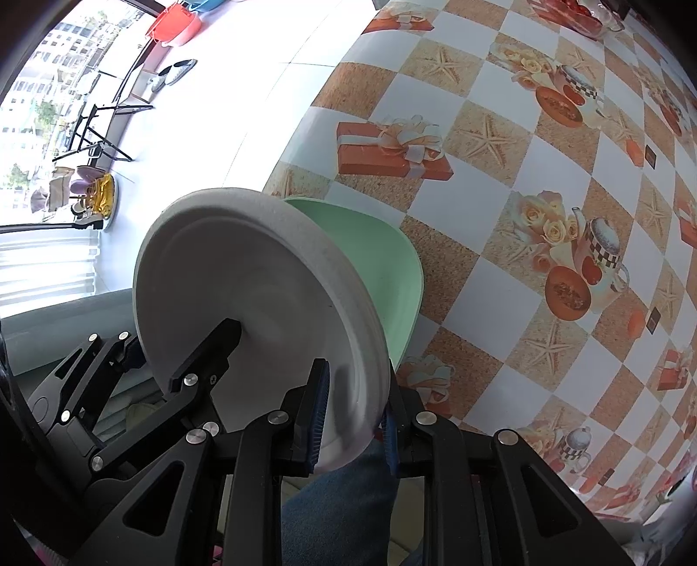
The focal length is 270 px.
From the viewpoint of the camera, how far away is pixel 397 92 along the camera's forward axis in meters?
0.18

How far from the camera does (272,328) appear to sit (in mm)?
136

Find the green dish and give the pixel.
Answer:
(384, 261)

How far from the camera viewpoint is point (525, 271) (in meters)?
0.18

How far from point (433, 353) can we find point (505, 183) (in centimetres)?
14.9

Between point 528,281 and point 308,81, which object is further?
point 308,81

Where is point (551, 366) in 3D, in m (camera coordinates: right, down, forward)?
(0.172, 0.060, 0.177)

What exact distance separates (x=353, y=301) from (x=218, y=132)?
1.16 metres

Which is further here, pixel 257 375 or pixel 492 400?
pixel 492 400

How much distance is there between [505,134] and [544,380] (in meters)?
0.21

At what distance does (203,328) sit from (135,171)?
1.61 m

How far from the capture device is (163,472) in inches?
1.89

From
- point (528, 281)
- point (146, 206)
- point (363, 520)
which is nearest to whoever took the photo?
point (528, 281)

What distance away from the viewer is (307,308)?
0.416 feet

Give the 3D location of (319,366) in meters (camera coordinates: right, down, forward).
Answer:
(-0.013, 0.030, 0.111)

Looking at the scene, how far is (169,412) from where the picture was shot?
0.268 ft

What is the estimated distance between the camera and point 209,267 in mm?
120

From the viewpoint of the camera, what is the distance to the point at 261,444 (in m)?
0.07
